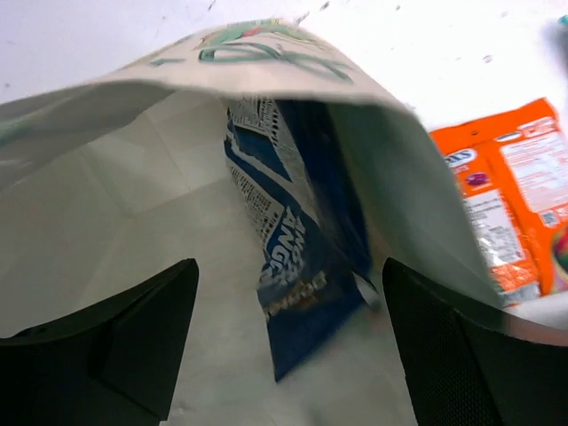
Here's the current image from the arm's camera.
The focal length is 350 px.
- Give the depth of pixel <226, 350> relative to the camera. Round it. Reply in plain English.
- 33 cm from the camera.
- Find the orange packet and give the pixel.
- <510, 186>
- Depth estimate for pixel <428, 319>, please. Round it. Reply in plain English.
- Around 10 cm.
